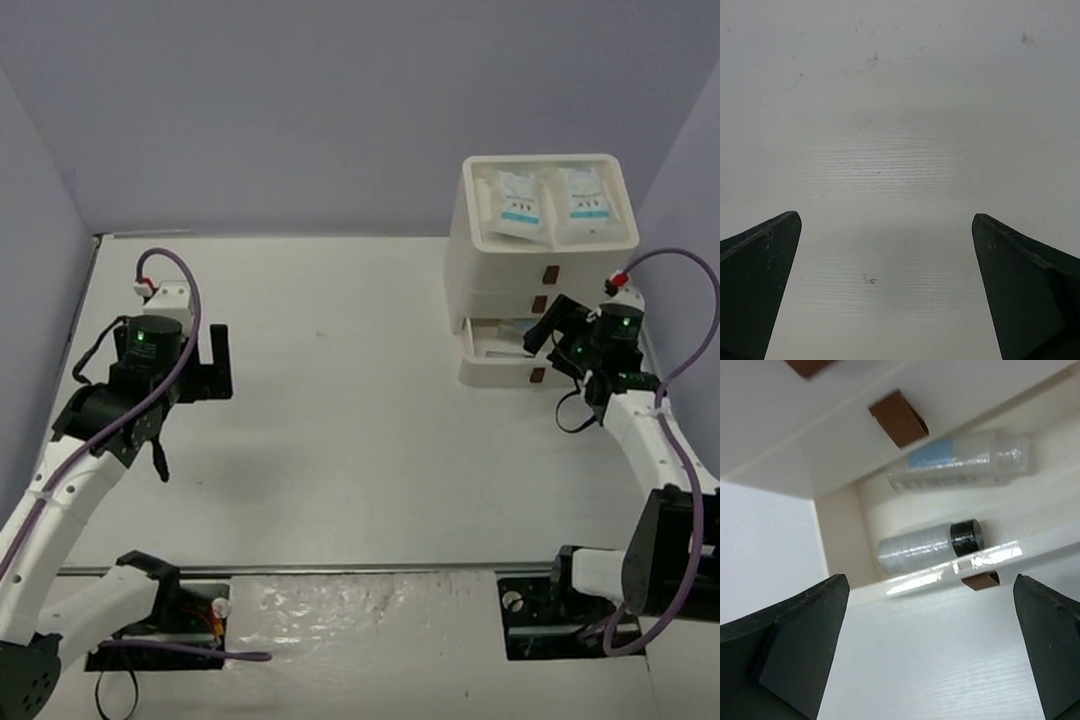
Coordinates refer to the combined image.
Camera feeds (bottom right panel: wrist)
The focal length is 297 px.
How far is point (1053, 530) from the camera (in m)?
0.17
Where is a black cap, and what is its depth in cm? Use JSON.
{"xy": [966, 538], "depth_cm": 23.3}
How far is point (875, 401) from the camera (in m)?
0.16
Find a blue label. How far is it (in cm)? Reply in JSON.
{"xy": [931, 454], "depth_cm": 24.8}
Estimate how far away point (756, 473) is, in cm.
19.5
